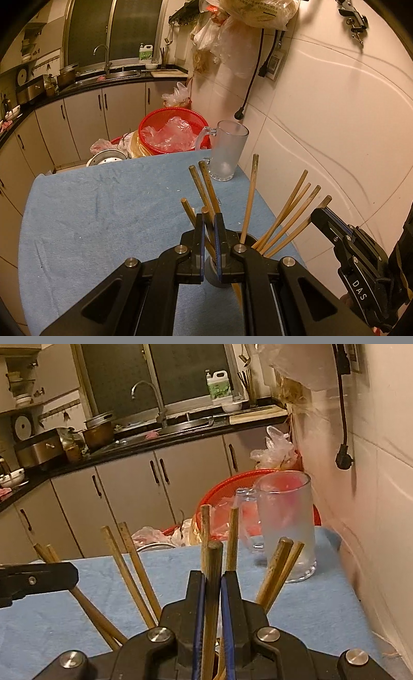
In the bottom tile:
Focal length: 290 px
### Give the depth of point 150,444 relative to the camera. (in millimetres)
It's roughly 1435mm from the lens.

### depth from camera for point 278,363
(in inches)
Close to 20in.

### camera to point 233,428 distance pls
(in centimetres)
135cm from the camera.

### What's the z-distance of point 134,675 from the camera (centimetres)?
Estimated at 6cm.

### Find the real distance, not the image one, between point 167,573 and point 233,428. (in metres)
Just about 1.02m.

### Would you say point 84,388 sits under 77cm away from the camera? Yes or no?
no

